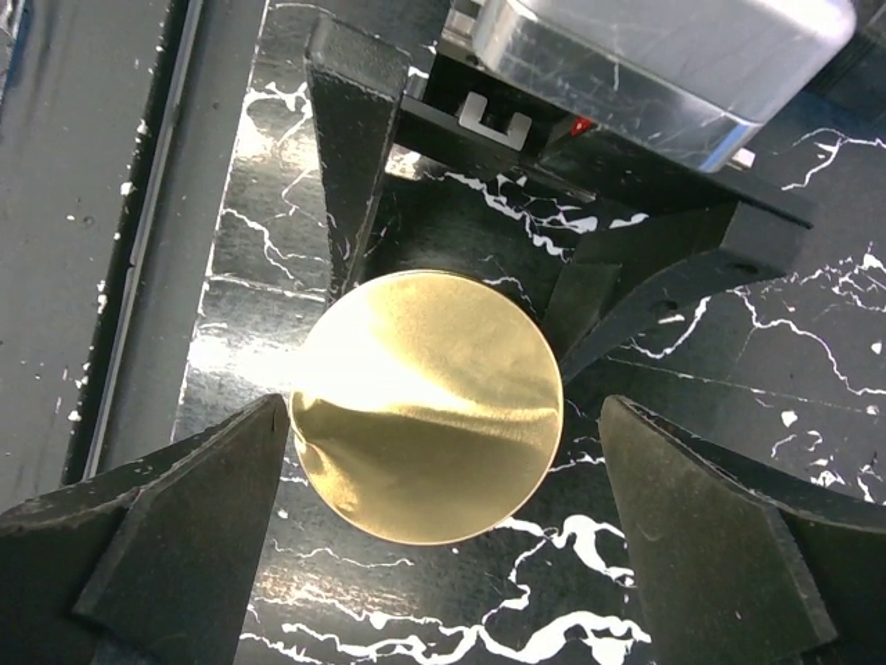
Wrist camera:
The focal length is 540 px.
The round gold metal lid located at x=425, y=408 is approximately eight centimetres in width.
The range from the camera to the round gold metal lid located at x=425, y=408 is sixteen centimetres.
